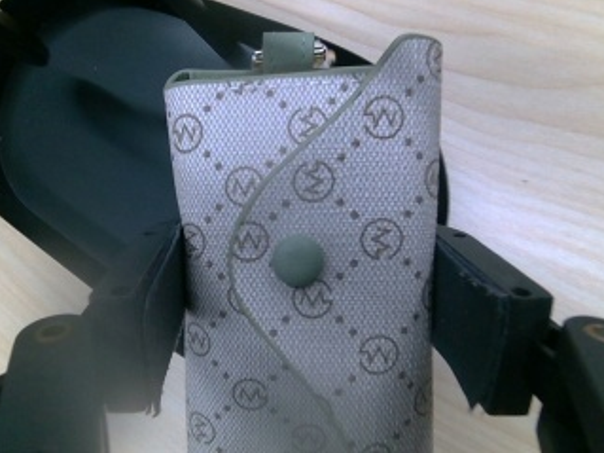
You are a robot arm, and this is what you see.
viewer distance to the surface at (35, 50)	215 mm.
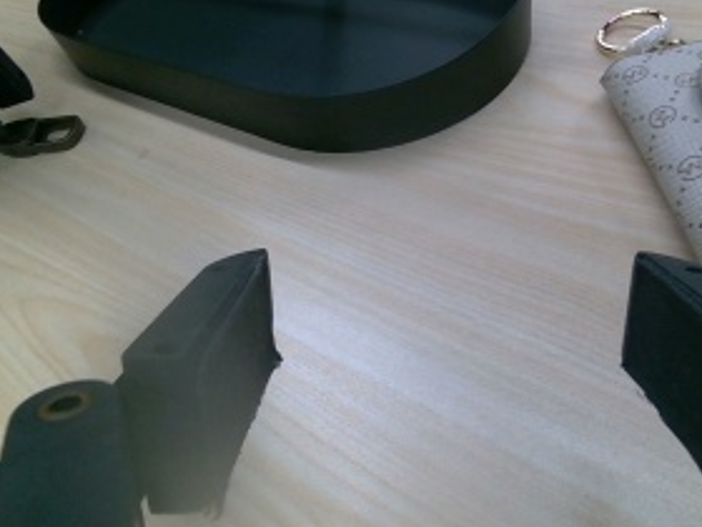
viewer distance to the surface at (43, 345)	206 mm.
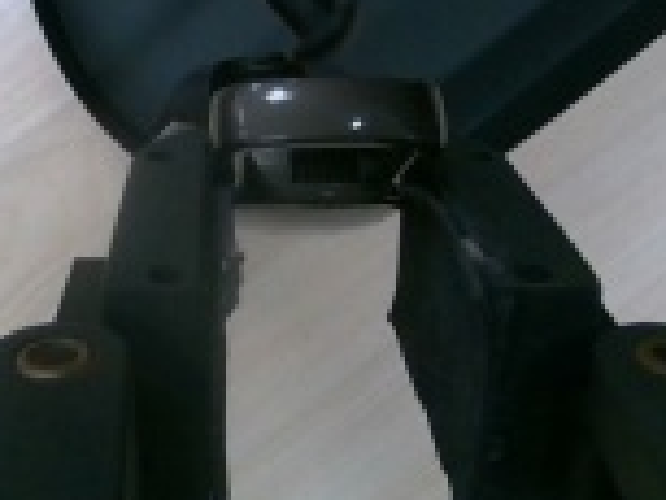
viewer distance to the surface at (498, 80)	276 mm.
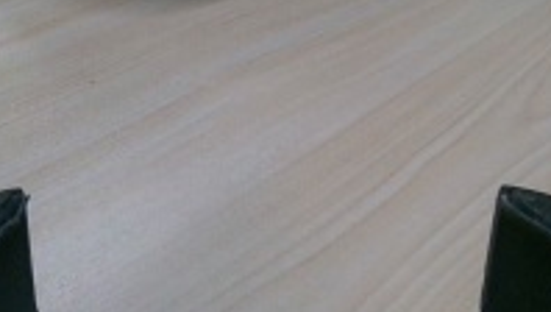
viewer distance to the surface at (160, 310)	149 mm.
